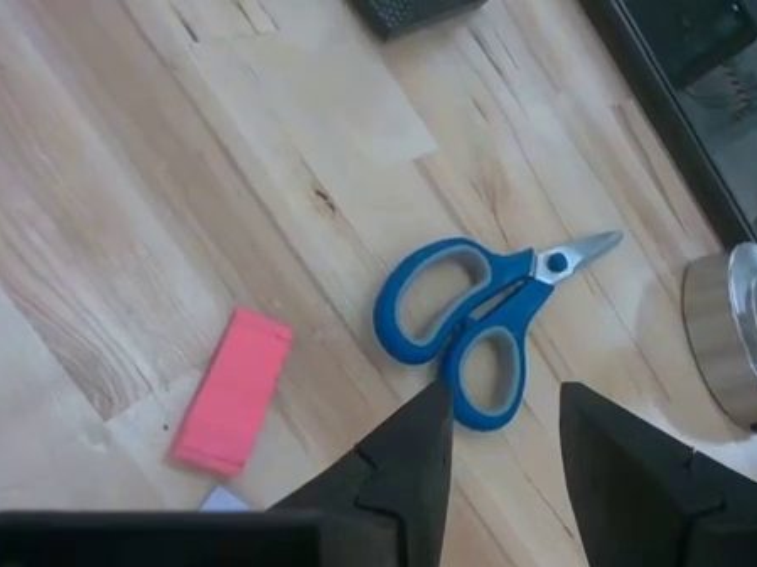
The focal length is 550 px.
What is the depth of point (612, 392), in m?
0.282
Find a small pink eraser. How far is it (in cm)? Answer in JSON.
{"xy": [226, 412], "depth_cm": 15.6}
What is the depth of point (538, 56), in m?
0.343
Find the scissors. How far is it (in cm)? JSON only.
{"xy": [526, 270], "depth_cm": 25.3}
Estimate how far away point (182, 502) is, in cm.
14.7
